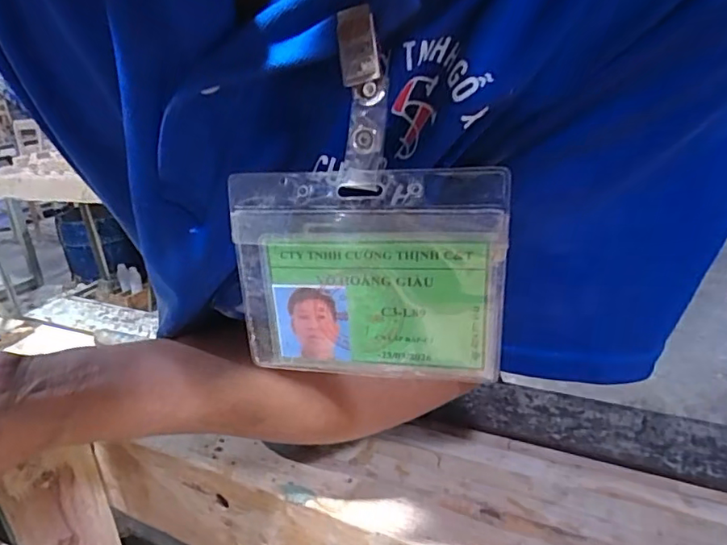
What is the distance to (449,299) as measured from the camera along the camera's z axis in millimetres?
207

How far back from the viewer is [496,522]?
12.34 inches

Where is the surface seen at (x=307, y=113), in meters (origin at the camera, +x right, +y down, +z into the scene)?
(-0.022, -0.059, 0.205)

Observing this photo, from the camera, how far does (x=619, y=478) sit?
348 millimetres

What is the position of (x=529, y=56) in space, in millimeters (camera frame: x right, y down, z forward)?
(51, -67, 182)

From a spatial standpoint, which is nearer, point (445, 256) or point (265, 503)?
point (445, 256)

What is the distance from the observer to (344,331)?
220mm

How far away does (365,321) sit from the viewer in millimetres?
218

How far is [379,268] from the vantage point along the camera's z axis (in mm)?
207

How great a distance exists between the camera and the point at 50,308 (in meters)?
0.681

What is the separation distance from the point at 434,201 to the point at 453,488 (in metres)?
0.221

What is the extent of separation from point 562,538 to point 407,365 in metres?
0.159

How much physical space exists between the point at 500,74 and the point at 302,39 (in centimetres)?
6.4

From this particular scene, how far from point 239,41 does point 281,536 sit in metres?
0.302

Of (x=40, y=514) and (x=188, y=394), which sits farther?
(x=40, y=514)

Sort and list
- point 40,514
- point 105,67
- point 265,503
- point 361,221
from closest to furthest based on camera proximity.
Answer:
point 361,221 < point 105,67 < point 265,503 < point 40,514

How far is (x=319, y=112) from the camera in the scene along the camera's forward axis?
20.5 centimetres

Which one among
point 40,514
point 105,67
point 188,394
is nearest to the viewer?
point 105,67

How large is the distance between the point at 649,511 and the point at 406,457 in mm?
140

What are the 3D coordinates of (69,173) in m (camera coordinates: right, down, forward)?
(-1.122, -0.376, 1.992)

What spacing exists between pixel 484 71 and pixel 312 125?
6.3 centimetres

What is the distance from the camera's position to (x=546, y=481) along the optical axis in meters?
0.346

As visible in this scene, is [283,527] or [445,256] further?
[283,527]
